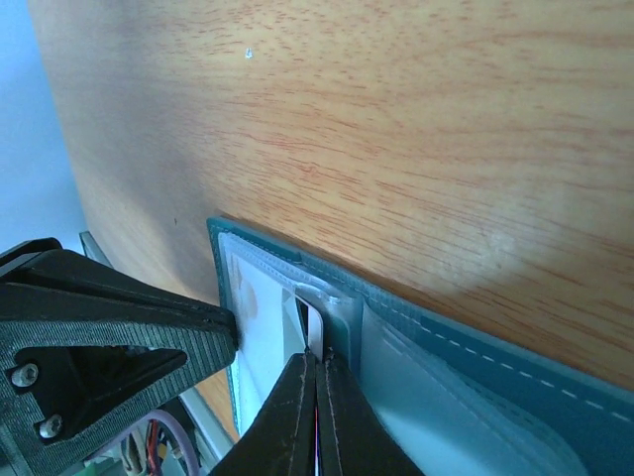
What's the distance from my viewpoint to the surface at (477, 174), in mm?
Roughly 61 mm.
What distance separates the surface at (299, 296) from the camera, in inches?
Roughly 3.9 in.
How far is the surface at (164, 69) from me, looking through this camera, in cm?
Roughly 15.3 cm.
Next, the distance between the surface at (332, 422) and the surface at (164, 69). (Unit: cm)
Roughly 14.5 cm.
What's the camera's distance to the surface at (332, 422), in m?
Roughly 0.064 m.
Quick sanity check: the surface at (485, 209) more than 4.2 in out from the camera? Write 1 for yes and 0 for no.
0
